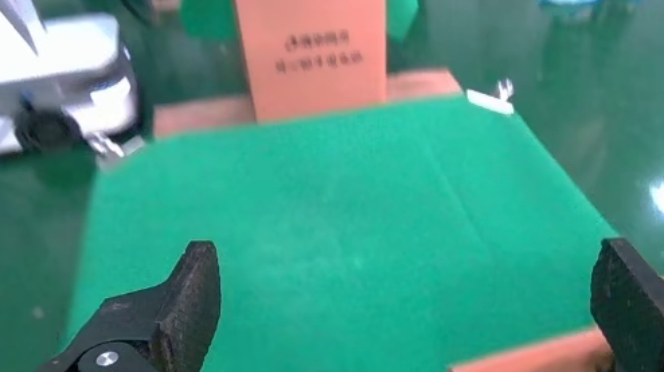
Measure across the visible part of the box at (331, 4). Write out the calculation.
Physical span: about 39.6 cm
Endpoints: (236, 11), (385, 1)
Apparent span = sqrt((385 - 236)^2 + (11 - 1)^2) = 149 px
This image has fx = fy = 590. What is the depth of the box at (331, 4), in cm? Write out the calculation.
Distance from the camera = focal length * physical span / apparent span = 590 * 39.6 / 149 = 156.8 cm
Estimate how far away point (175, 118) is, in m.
2.06
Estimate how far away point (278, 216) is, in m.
0.69
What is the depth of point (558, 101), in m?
2.19
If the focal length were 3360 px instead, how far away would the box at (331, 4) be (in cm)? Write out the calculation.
Distance from the camera = focal length * physical span / apparent span = 3360 * 39.6 / 149 = 893.0 cm
